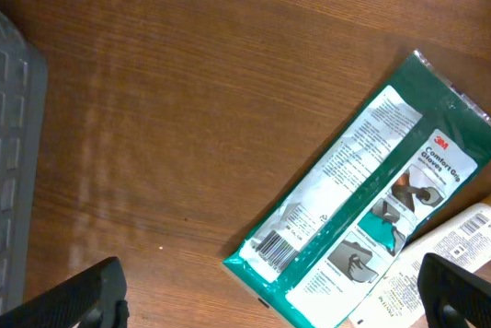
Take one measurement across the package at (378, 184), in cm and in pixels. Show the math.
Actual size ~ 31.0 cm
Endpoints: (268, 305), (461, 95)
Size in pixels = sqrt((461 - 268)**2 + (305 - 95)**2) = 285 px
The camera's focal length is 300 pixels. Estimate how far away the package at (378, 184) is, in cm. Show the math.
Distance from the camera = focal length * actual size / size in pixels = 300 * 31.0 / 285 = 32.6 cm
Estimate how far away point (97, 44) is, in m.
0.313
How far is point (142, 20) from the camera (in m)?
0.314
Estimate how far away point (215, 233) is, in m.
0.328
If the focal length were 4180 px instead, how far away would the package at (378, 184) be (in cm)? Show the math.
Distance from the camera = focal length * actual size / size in pixels = 4180 * 31.0 / 285 = 454.7 cm
